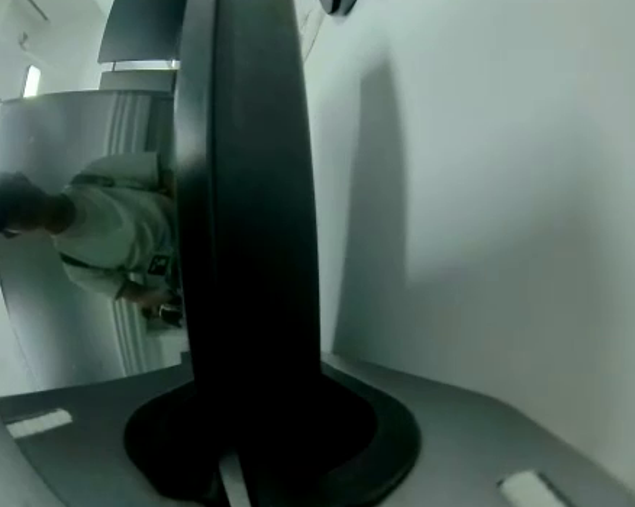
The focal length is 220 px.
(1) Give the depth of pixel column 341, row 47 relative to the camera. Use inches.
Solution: About 5.3 inches.
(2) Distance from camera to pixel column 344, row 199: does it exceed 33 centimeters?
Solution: No
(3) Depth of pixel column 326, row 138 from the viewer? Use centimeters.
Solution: I'd estimate 16.8 centimeters.
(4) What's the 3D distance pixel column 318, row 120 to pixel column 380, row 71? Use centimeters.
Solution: 8.8 centimeters or so.
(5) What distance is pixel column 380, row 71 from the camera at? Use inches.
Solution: Looks like 4.0 inches.
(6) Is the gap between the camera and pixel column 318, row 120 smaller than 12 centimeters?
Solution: No
